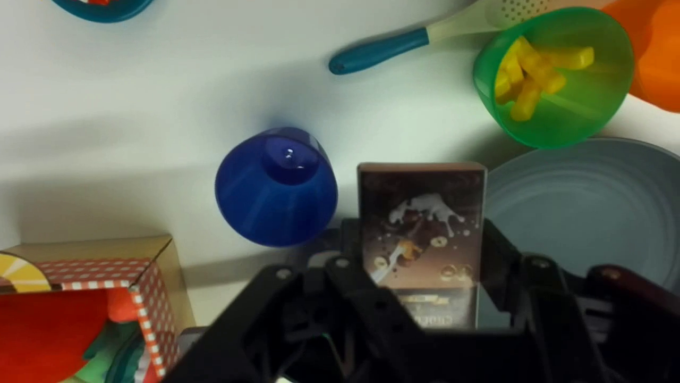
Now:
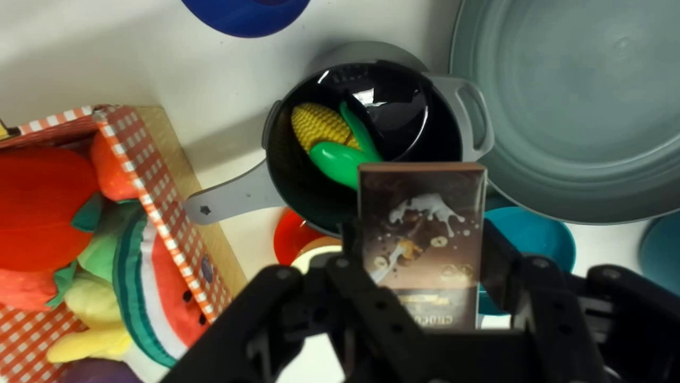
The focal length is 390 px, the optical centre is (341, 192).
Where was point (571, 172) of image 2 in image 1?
hidden
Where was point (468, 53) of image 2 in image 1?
hidden
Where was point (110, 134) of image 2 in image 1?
[138, 301]
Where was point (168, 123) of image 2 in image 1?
[174, 251]
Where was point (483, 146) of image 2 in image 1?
hidden
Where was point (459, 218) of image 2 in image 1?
moved
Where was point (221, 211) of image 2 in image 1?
hidden
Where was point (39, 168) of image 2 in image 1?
[65, 307]
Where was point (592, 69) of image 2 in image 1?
hidden
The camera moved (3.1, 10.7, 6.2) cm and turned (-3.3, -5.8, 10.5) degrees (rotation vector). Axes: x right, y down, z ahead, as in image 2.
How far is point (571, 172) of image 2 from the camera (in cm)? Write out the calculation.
Same point in image 1: hidden, so can't triangulate
Depth ~ 30.9 cm
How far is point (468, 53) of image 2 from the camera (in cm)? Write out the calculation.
Same point in image 1: hidden, so can't triangulate
Depth ~ 26.6 cm
